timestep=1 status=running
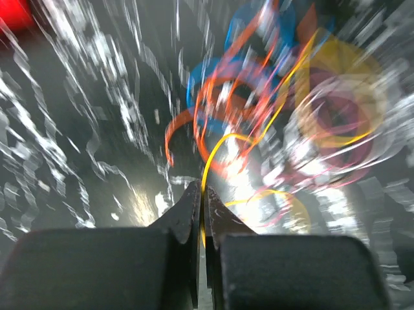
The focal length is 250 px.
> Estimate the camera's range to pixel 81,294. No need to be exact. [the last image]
Depth: 3 centimeters.
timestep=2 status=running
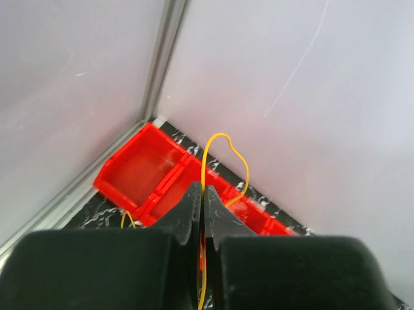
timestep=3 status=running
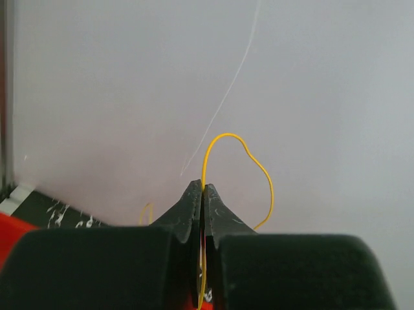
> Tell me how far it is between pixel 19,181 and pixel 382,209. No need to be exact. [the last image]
Just about 56 centimeters.
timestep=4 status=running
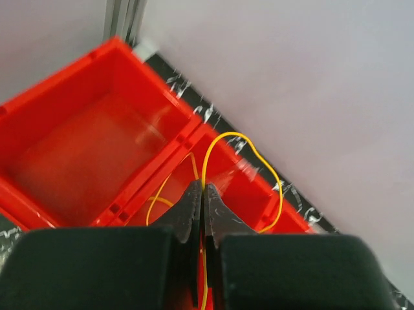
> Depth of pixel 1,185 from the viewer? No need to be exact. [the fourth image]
20 centimeters or so.
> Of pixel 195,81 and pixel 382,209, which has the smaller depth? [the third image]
It's pixel 195,81.
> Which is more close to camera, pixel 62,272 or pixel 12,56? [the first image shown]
Pixel 62,272 is the nearer one.
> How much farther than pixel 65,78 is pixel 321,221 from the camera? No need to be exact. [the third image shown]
Close to 7 centimeters.
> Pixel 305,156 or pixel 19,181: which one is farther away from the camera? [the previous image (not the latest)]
Pixel 19,181.
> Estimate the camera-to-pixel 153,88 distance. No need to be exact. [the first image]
Around 30 centimeters.
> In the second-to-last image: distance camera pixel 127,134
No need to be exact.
I'd say 31 centimeters.
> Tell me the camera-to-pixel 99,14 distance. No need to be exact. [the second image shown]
The camera is 30 centimeters from pixel 99,14.
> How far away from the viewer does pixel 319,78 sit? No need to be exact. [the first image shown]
It's about 30 centimeters away.
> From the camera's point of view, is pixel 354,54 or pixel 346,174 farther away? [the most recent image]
Pixel 346,174 is more distant.
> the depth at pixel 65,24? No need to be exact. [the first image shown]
That's 30 centimeters.
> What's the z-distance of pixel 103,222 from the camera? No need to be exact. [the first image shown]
Pixel 103,222 sits about 30 centimeters away.
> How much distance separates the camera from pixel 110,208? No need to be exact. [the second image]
55 centimeters, roughly.
